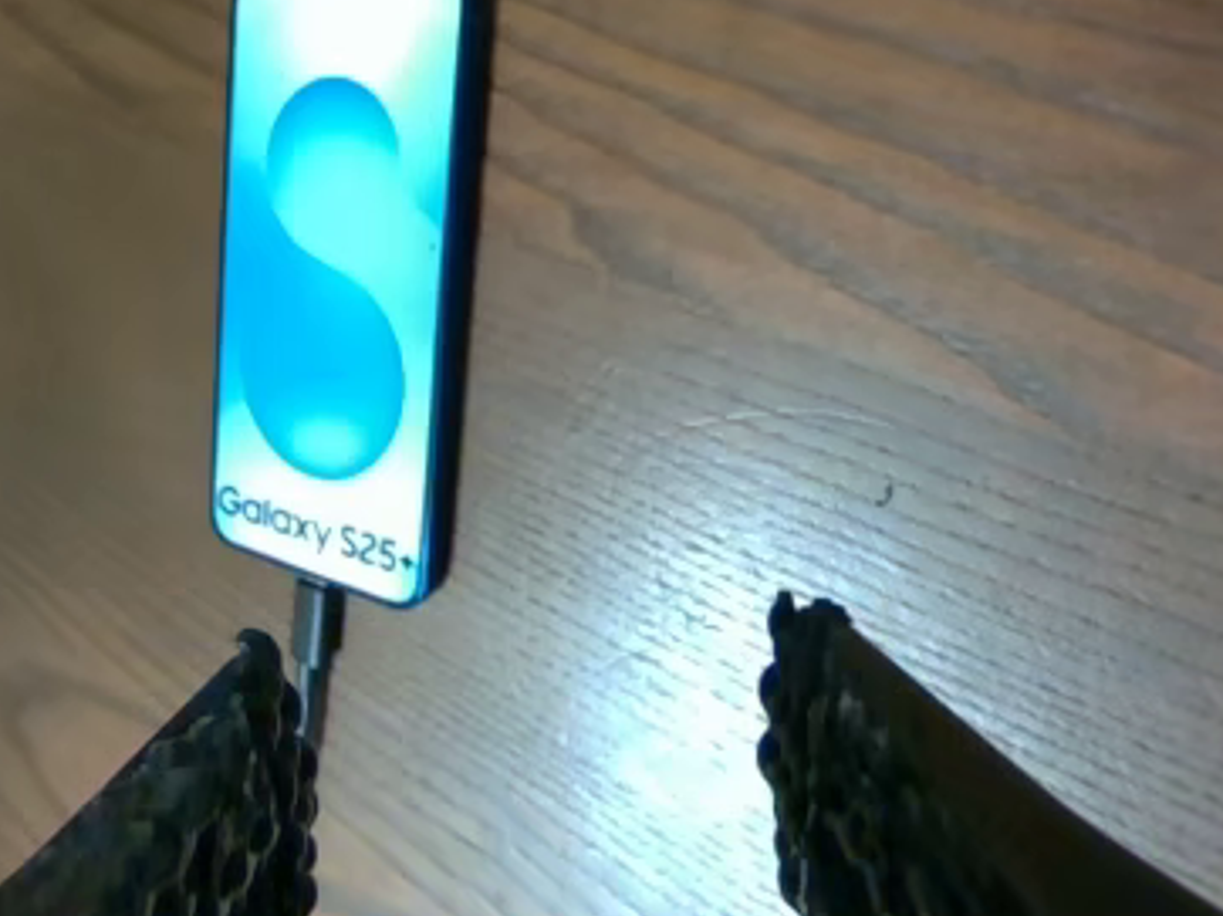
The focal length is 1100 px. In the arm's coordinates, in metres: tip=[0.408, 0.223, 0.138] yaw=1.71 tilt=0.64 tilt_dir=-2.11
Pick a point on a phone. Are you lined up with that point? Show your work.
Phone: at (363, 25)
Where the gripper would land if it went straight down: (869, 474)
Error right in the picture ~ -0.116 m
Error up in the picture ~ 0.099 m
Picture right, in the arm's axes = (cos(yaw), sin(yaw)) = (cos(1.71), sin(1.71)) = (-0.139, 0.990)
Picture up, in the arm's axes = (-sin(yaw), cos(yaw)) = (-0.990, -0.139)
Move = error right * picture right + error up * picture up = -0.116 * (-0.139, 0.990) + 0.099 * (-0.990, -0.139) = (-0.082, -0.129) m
Goal = tip + move = (0.408, 0.223) + (-0.082, -0.129) = (0.326, 0.094) m
Length of the move = sqrt((-0.082)**2 + (-0.129)**2) = 0.153 m
Lined up (within 0.02 m)? 0.153 >= 0.02, so no
